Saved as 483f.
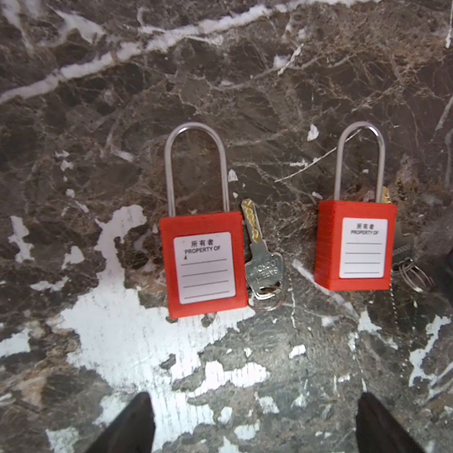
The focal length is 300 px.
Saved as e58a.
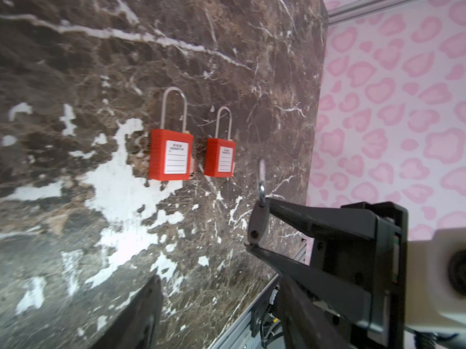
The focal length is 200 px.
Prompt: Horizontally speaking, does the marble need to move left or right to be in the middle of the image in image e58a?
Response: right

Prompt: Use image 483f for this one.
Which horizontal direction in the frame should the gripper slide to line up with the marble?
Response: left

